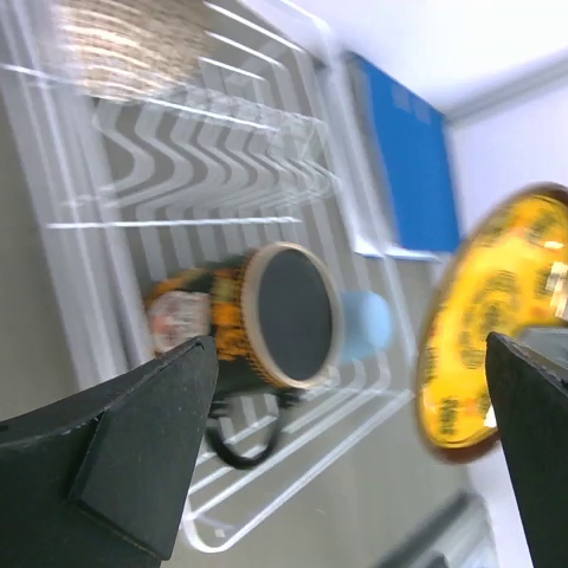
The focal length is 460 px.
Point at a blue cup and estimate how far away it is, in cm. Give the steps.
Location: (367, 312)
Edge pixels: (365, 357), (367, 292)
Size in pixels = √((367 - 365)² + (357 - 292)²) = 65 px
Real size ≈ 5.9 cm
Depth = focal length × real size / size in pixels = 460 × 5.9 / 65 = 41.8 cm
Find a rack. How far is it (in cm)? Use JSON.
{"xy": [152, 188], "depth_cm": 39.7}
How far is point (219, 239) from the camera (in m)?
0.450
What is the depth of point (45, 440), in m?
0.068
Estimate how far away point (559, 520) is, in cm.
9.6
